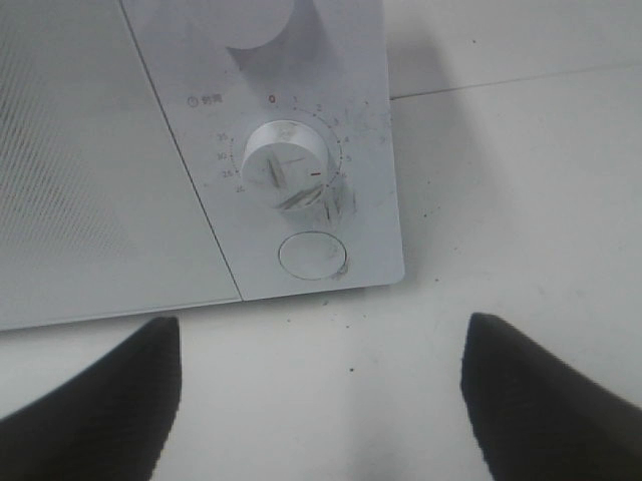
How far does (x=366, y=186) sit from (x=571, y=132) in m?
0.24

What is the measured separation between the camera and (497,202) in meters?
0.34

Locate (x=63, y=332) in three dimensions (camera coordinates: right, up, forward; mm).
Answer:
(-161, -70, 317)

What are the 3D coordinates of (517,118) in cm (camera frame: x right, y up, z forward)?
(16.2, 8.4, 41.5)

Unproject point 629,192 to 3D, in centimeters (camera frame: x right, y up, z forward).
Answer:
(19.8, 1.8, 32.5)

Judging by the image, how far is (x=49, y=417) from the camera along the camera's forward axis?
0.07 meters

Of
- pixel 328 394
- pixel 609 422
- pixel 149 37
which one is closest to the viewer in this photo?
pixel 609 422

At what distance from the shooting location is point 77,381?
0.09 metres

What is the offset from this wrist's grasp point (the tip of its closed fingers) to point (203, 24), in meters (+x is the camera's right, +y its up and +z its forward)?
(-0.040, 0.097, 0.049)

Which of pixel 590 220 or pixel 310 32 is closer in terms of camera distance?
pixel 310 32

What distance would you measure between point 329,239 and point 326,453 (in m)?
0.10

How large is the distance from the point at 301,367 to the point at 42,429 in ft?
0.67

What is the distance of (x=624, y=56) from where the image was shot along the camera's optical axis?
0.47 m

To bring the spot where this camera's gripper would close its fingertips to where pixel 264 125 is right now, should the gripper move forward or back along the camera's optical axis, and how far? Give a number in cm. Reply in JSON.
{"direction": "forward", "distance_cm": 9.0}

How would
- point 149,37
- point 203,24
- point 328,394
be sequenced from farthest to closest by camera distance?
point 328,394 → point 149,37 → point 203,24

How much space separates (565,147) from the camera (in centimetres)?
37.4

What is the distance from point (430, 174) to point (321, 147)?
7.28 inches

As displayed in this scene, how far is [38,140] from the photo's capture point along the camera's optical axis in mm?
220

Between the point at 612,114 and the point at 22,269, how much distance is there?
0.42 m

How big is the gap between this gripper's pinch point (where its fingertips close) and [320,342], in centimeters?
16.0

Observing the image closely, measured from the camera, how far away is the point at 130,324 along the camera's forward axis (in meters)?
0.31

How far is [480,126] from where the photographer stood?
41.7 cm

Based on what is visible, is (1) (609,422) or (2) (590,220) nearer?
(1) (609,422)

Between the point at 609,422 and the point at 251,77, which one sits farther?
the point at 251,77

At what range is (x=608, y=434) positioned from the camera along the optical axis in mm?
70

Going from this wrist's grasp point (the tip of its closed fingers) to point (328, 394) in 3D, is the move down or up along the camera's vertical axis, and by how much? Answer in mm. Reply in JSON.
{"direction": "down", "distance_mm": 56}

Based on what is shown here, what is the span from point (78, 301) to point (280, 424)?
137mm
